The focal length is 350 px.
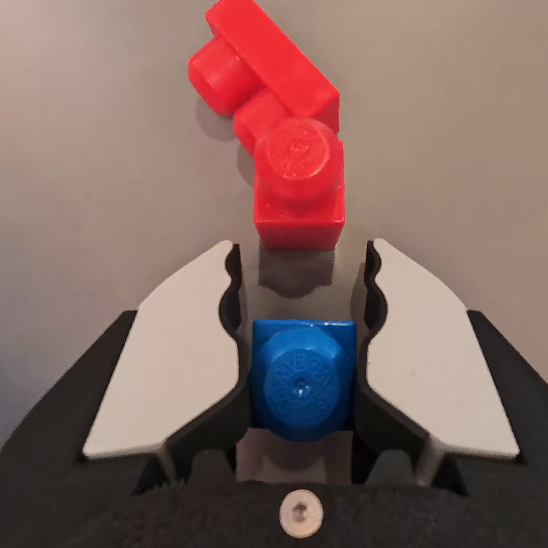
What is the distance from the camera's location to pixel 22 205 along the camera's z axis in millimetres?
170

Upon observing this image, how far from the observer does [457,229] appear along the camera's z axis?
151 millimetres

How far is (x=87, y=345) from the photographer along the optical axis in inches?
6.19

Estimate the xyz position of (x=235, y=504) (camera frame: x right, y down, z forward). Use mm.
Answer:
(-5, 33, 51)

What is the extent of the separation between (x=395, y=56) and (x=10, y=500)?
0.206 m

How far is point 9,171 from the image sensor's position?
0.174 metres

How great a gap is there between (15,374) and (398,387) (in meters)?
0.159

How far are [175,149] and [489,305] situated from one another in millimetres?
158

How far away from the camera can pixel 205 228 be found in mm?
161

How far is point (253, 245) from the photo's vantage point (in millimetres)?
158

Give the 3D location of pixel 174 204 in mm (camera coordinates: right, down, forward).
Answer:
(-44, -32, 165)

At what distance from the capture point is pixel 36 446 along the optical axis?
0.216 ft

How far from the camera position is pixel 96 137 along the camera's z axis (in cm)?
17.3

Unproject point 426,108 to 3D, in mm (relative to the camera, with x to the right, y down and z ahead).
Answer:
(75, -80, 162)

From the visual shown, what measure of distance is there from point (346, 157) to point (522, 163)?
8.2 cm

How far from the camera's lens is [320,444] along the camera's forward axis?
5.55 inches
